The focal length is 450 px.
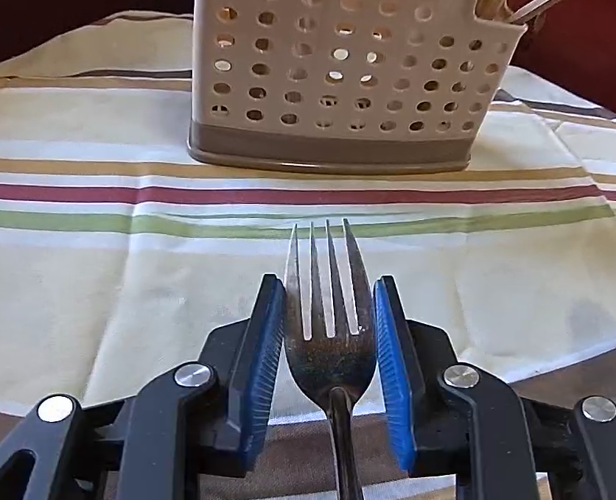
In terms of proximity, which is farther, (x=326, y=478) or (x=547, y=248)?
(x=547, y=248)

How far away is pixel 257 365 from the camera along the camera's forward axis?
86mm

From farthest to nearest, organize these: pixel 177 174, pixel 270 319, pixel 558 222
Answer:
pixel 558 222 → pixel 177 174 → pixel 270 319

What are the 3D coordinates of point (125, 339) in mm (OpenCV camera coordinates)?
(-74, 38, 174)

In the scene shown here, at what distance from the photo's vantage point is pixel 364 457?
15.8 cm

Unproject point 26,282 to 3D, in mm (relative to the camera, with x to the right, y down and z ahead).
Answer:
(-128, 20, 180)

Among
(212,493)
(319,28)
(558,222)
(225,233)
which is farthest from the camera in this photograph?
(558,222)

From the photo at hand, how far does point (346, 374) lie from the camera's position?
0.111m

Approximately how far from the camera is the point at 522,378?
0.188m

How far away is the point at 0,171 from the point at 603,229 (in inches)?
15.20

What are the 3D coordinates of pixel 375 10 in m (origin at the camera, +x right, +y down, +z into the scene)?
(0.031, -0.110, 0.188)

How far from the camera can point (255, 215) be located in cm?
23.0

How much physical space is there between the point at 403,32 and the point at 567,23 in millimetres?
514

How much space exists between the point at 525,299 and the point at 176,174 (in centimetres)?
19.9

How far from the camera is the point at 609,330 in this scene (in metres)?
0.211

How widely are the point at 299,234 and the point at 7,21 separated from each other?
686 mm

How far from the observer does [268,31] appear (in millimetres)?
193

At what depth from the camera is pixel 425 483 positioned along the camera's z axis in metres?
0.154

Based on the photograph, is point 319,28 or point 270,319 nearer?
point 270,319

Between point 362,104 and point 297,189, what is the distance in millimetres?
59

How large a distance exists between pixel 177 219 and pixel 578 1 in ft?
2.039

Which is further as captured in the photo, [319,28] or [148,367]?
[319,28]

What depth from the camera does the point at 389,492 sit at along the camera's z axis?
0.150m
